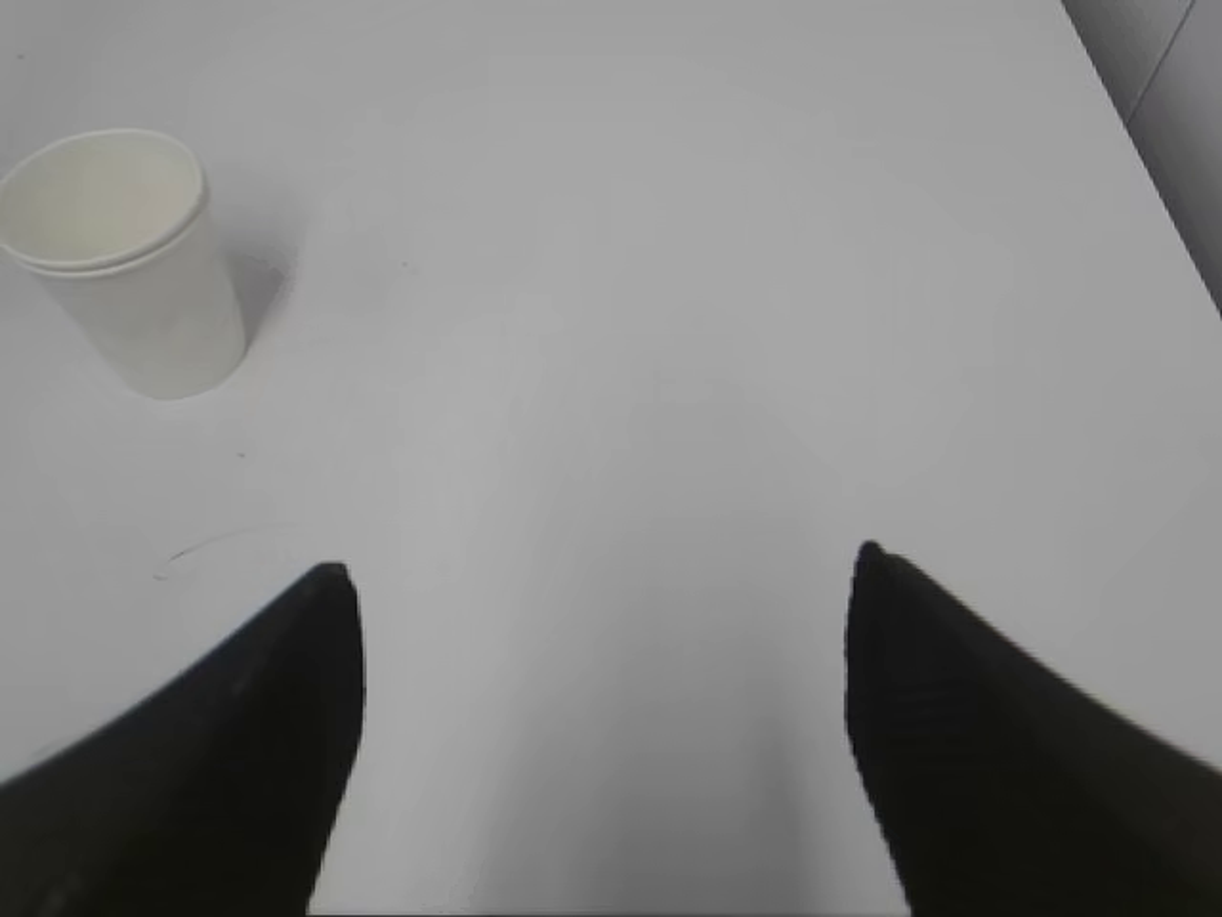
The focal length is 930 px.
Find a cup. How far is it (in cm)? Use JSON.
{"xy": [104, 211], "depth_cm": 38.0}
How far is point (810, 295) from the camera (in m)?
0.44
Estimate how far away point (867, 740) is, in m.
0.11
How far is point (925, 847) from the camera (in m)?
0.10
